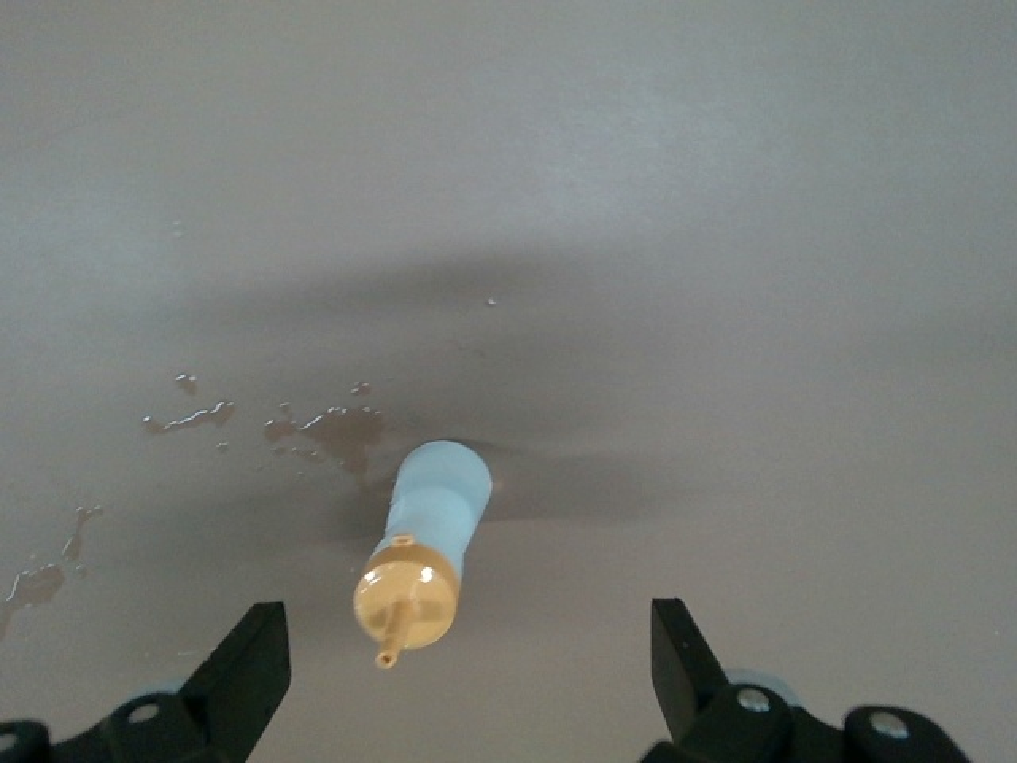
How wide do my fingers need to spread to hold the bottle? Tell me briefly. A grasp on the bottle requires a jaw opening of about 0.048 metres.
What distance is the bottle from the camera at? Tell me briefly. From where the picture was taken, the bottle is about 0.315 metres away.
